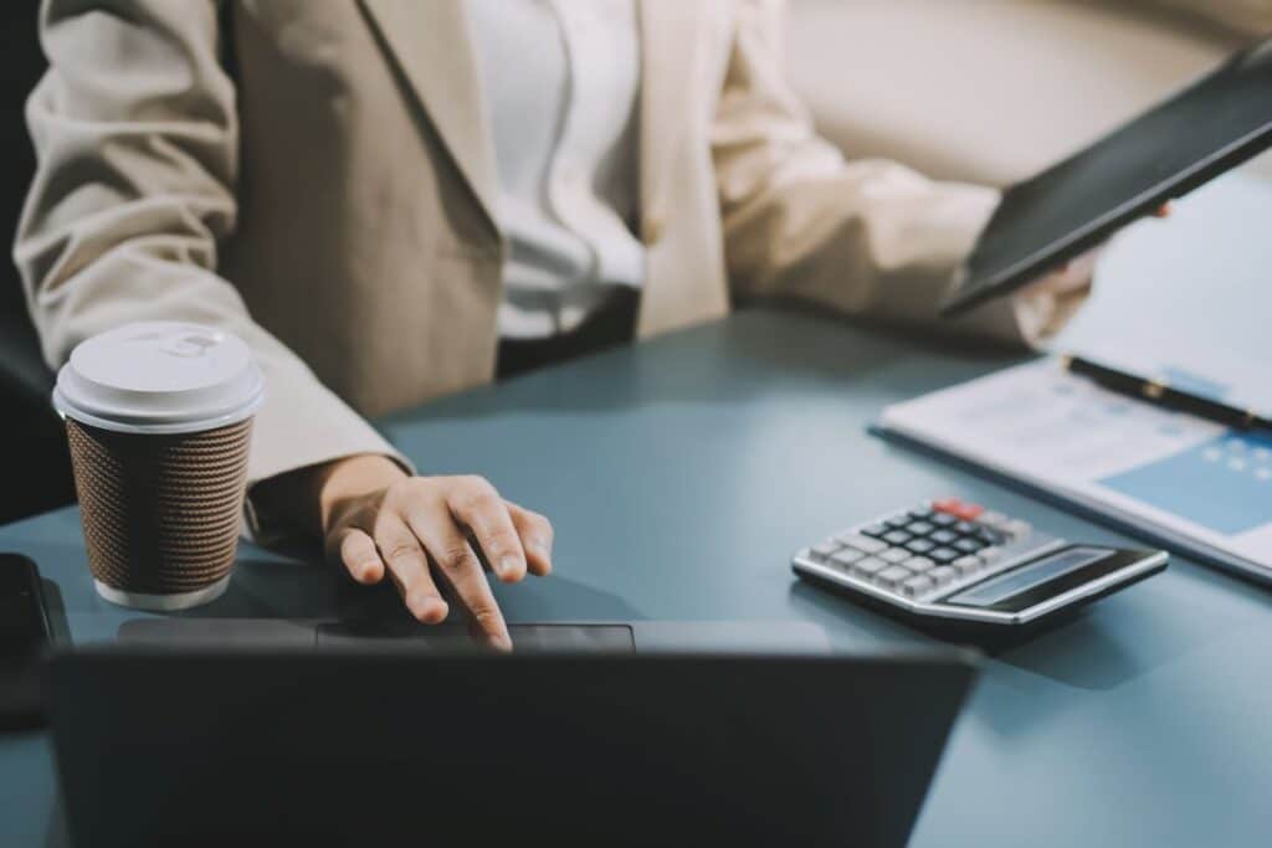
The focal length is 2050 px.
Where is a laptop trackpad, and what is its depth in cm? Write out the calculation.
Location: (465, 640)
Edge pixels: (317, 632), (635, 642)
Size in the image = sqrt((635 - 317)^2 + (642 - 632)^2) = 318 px
Actual size: about 13.1 cm
Distance = focal length * actual size / size in the image = 2050 * 13.1 / 318 = 84.4 cm
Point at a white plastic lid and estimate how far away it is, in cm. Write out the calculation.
Location: (160, 380)
Edge pixels: (56, 385), (262, 375)
Size in the image = sqrt((262 - 56)^2 + (385 - 375)^2) = 206 px
Actual size: about 8.2 cm
Distance = focal length * actual size / size in the image = 2050 * 8.2 / 206 = 81.6 cm
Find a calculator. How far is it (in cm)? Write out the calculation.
Location: (969, 565)
Edge pixels: (794, 558), (1160, 570)
Size in the image = sqrt((1160 - 794)^2 + (570 - 558)^2) = 366 px
Actual size: about 16.2 cm
Distance = focal length * actual size / size in the image = 2050 * 16.2 / 366 = 90.7 cm
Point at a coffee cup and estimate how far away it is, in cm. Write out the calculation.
Location: (160, 457)
Edge pixels: (160, 322), (160, 610)
Size in the image = 610 - 322 = 288 px
Actual size: about 11.6 cm
Distance = focal length * actual size / size in the image = 2050 * 11.6 / 288 = 82.6 cm
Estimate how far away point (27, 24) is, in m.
1.18
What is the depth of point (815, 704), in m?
0.65
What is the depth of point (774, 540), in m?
0.96
